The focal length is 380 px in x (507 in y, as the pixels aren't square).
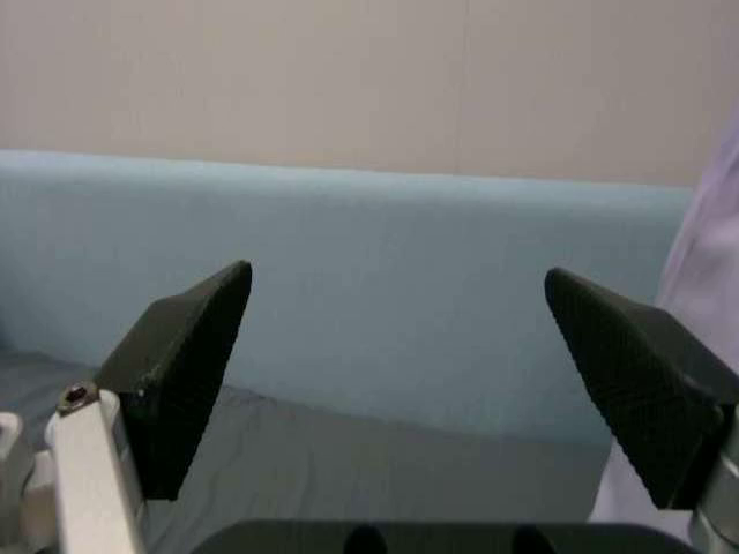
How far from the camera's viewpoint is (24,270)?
2.964 ft

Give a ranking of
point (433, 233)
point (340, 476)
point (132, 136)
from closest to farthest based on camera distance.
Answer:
point (340, 476) < point (433, 233) < point (132, 136)

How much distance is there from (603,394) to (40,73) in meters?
1.317

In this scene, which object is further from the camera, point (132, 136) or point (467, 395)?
point (132, 136)

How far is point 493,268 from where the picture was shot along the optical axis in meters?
0.716

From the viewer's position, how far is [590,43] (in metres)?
0.747

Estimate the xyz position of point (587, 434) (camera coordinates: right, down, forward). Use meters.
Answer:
(0.425, 0.225, 0.719)

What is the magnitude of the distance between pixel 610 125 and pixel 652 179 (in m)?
0.124

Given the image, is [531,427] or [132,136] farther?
[132,136]

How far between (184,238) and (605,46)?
92.4 cm

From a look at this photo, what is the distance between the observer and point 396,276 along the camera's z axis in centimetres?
74.9

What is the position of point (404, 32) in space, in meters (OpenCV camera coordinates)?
(0.082, -0.397, 0.803)

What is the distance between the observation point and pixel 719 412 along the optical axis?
2.86 inches

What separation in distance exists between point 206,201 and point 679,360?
838mm

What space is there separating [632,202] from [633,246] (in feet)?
0.200

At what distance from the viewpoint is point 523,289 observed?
71.1 centimetres

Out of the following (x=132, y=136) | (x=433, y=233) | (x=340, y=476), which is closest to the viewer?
(x=340, y=476)

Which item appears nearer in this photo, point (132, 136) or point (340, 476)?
point (340, 476)

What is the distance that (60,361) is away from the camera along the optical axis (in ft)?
2.895

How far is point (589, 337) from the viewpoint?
0.107 meters

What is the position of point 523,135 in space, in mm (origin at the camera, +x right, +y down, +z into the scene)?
(337, -231, 802)

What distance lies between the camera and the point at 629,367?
92mm

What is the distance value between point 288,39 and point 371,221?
0.384 meters
